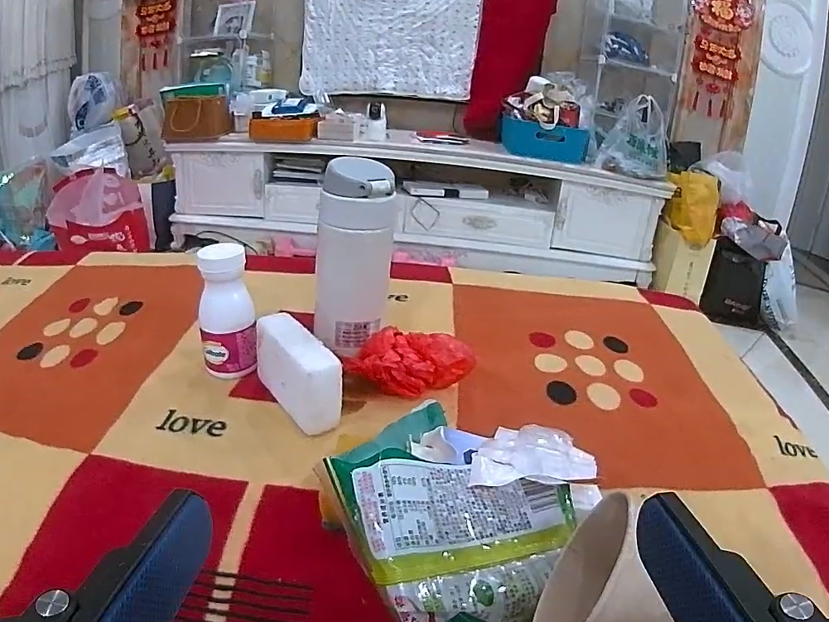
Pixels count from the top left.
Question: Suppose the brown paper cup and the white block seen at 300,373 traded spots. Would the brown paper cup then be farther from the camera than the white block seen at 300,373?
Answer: yes

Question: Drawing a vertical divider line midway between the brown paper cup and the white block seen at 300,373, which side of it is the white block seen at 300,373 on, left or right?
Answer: left

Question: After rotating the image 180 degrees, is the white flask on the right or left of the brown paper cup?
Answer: right

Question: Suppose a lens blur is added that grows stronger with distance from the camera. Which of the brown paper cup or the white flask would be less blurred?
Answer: the brown paper cup

